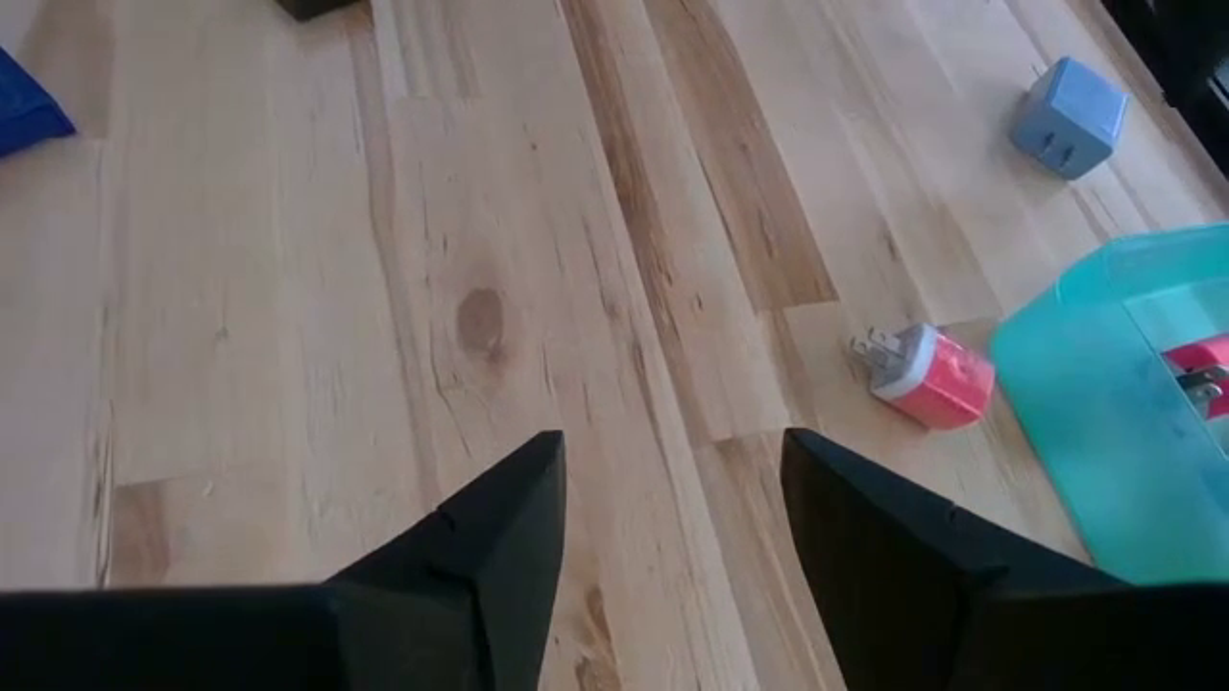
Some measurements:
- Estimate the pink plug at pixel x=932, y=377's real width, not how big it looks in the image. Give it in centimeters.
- Just about 3.2 centimeters.
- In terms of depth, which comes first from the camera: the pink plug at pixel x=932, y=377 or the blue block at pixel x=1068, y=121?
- The pink plug sits closer.
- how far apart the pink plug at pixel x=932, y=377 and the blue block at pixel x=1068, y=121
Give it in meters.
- approx 0.202 meters
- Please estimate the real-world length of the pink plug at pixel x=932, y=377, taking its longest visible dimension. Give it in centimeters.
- Probably 5.1 centimeters.
